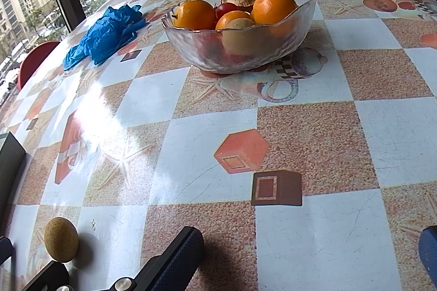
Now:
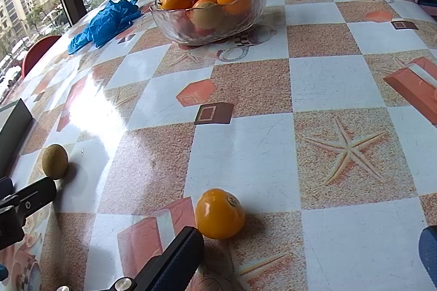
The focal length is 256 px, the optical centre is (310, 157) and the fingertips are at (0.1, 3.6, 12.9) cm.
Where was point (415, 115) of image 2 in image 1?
out of view
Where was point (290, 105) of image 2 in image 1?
[374, 177]
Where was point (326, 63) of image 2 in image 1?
[400, 110]
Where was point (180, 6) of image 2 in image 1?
[204, 22]
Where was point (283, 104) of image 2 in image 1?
[365, 176]
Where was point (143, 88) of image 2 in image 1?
[162, 134]
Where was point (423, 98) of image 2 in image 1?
out of view
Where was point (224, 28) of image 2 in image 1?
[264, 53]
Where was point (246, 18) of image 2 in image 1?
[293, 42]
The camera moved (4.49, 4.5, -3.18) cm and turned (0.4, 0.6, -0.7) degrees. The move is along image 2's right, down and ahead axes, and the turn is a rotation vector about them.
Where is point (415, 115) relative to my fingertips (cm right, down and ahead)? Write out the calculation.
Match in image 1: out of view, so can't triangulate
Estimated depth ~ 15.4 cm
Right of the camera ~ 6.8 cm
Down from the camera ~ -2.7 cm
From the fingertips = (right, down, depth) - fingertips = (6.8, -2.7, 15.4) - (0.1, 3.6, 12.9) = (6.7, -6.3, 2.5) cm
Between the fingers? no
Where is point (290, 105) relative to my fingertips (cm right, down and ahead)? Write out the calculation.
Match in image 1: (374, 177)
Lens distortion: small
Corrected for the turn = (374, 177) rotated by (-0.4, -0.6, 0.7) degrees = (371, 180)
Shift in x = 371 - 290 = 81 px
Pixels from centre = 371 - 310 = 61 px
Depth = (focal length * move right - pixels from centre * move ahead) / shift = (256 * 4.49 - 61 * (-3.18)) / 81 = (1149.44 - (-193.98)) / 81 = 1343.42 / 81 = 16.6 cm
Right of the camera = (x - centre x) * depth / focal length = (290 - 310) * 16.6 / 256 = -1.3 cm
Down from the camera = (y - centre y) * depth / focal length = (105 - 157) * 16.6 / 256 = -3.4 cm
From the fingertips = (right, down, depth) - fingertips = (-1.3, -3.4, 16.6) - (0.1, 3.6, 12.9) = (-1.4, -7.0, 3.7) cm
Between the fingers? no
